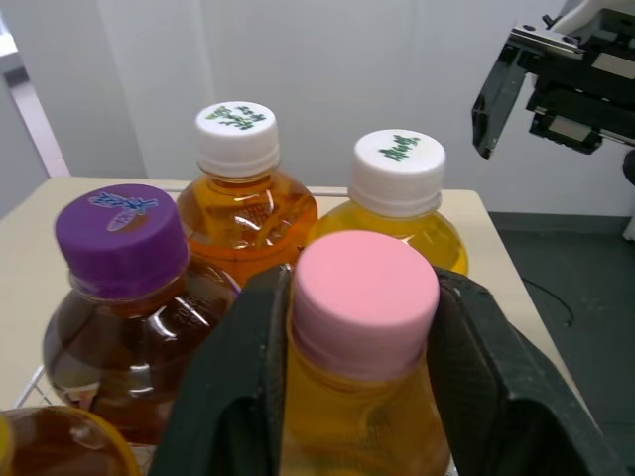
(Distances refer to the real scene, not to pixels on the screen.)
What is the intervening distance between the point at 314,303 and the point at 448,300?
0.086ft

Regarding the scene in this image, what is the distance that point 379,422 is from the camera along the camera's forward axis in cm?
9.2

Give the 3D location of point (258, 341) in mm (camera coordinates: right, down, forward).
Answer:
(-10, 16, 64)

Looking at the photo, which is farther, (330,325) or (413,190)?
(413,190)

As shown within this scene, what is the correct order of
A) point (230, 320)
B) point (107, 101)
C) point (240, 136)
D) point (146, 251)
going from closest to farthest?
point (230, 320)
point (146, 251)
point (240, 136)
point (107, 101)

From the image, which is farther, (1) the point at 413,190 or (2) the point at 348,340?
(1) the point at 413,190

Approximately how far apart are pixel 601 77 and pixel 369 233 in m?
0.136

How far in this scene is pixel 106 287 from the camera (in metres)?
0.100

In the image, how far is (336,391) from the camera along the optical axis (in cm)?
8.8

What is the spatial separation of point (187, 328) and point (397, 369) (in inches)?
2.59

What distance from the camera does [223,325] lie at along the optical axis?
6.8 centimetres

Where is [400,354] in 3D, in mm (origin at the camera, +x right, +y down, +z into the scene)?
(16, 23, 77)

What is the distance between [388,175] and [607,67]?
0.119m

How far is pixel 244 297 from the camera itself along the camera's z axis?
0.076 metres

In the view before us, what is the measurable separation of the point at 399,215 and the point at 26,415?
0.370ft

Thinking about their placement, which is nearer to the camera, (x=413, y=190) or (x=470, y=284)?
(x=470, y=284)

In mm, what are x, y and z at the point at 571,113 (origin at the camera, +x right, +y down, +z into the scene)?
(111, -57, 169)

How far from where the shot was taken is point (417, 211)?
116mm

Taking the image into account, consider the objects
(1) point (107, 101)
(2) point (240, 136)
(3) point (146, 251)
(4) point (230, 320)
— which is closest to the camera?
(4) point (230, 320)

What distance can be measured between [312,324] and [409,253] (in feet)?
0.094

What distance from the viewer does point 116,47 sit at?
0.699m

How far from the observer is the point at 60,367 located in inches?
4.59

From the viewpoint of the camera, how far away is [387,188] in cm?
11.2
